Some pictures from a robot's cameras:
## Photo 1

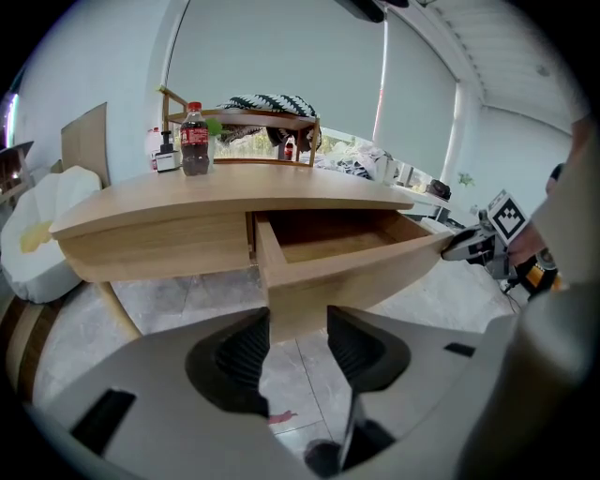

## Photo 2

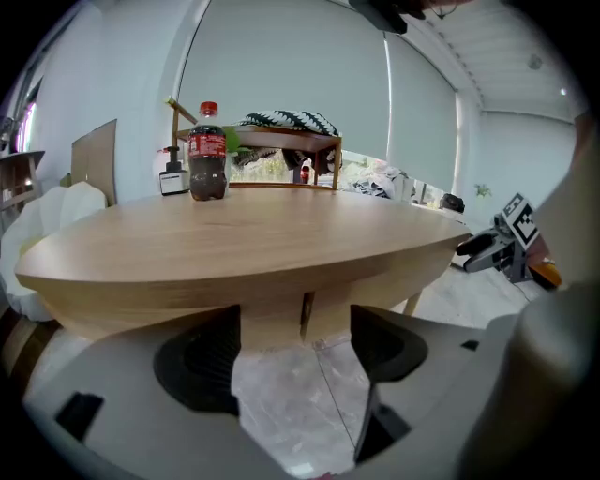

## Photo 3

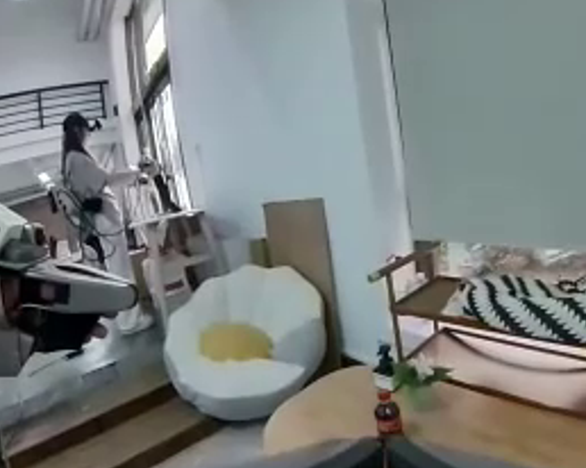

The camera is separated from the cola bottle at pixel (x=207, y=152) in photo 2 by 16.6cm.
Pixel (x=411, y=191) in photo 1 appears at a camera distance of 139.4cm.
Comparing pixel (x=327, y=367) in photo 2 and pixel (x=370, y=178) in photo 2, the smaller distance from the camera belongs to pixel (x=327, y=367) in photo 2.
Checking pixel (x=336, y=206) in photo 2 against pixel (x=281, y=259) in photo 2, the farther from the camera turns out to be pixel (x=336, y=206) in photo 2.
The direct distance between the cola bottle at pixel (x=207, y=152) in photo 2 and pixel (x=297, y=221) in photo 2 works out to 18.3cm.
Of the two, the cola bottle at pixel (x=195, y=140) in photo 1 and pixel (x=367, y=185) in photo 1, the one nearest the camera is the cola bottle at pixel (x=195, y=140) in photo 1.
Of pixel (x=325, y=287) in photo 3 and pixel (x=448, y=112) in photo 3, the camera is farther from pixel (x=325, y=287) in photo 3.
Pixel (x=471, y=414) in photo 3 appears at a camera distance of 73.8cm.
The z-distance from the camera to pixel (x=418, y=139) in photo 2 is 109.8cm.
